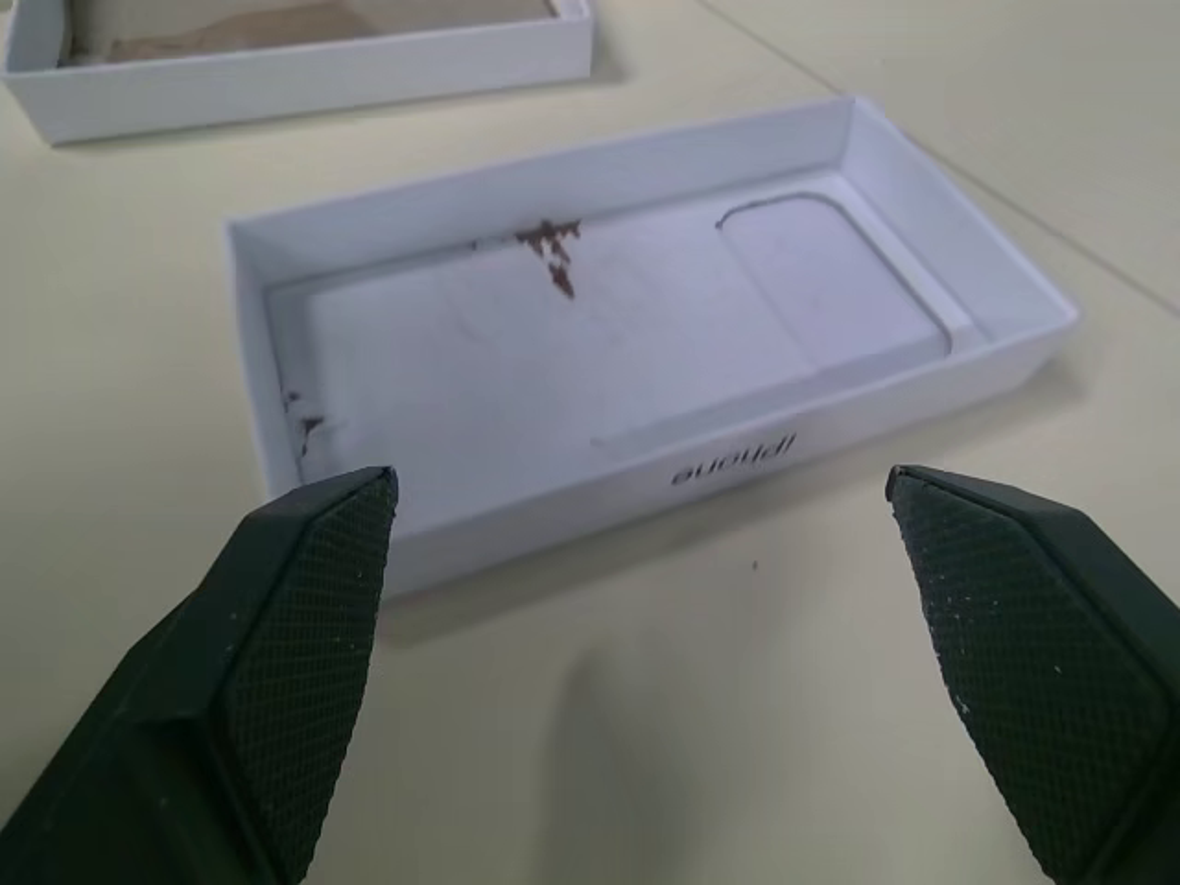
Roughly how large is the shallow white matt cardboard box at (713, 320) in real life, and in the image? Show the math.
Physical span: about 21.6 cm
Opposite edges: (255, 420), (1019, 254)
Apparent span = sqrt((1019 - 255)^2 + (420 - 254)^2) = 782 px
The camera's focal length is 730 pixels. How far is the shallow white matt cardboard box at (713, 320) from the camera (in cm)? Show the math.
Distance from the camera = focal length * physical span / apparent span = 730 * 21.6 / 782 = 20.2 cm
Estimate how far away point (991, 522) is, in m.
0.079
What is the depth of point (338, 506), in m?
0.081
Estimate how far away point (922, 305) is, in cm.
23.1
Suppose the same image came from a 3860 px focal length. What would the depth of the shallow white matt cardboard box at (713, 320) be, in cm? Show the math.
Distance from the camera = focal length * physical span / apparent span = 3860 * 21.6 / 782 = 106.6 cm
